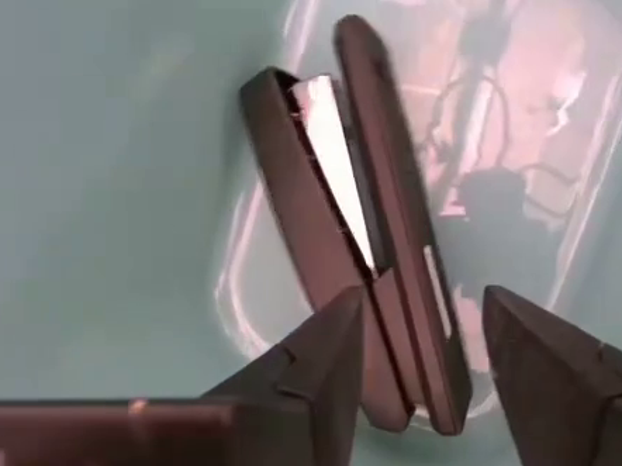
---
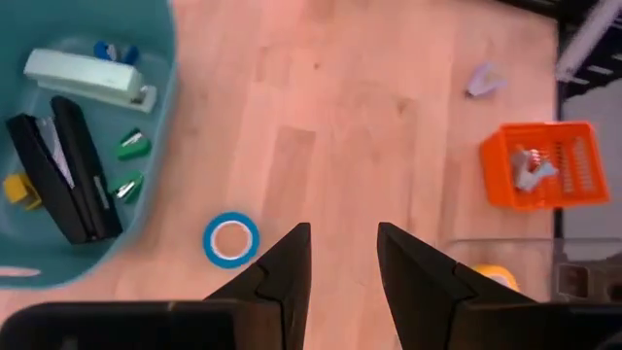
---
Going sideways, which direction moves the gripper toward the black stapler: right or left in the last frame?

left

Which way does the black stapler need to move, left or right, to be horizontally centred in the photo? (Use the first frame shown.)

left

